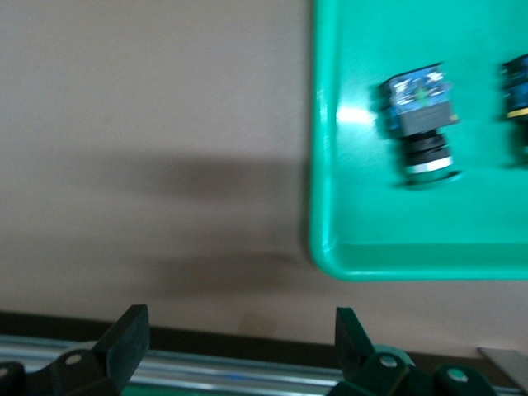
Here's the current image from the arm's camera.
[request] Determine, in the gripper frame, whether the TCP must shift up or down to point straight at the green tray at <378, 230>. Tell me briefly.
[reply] Go up.
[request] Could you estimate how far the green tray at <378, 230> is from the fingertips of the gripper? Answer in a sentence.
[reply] The gap between the jaw tips and the green tray at <378, 230> is about 13.5 centimeters.
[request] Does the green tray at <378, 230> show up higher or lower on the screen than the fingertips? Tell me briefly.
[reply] In the image, the green tray at <378, 230> appears higher than the fingertips.
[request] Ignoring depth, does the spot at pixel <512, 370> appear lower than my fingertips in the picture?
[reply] Yes.
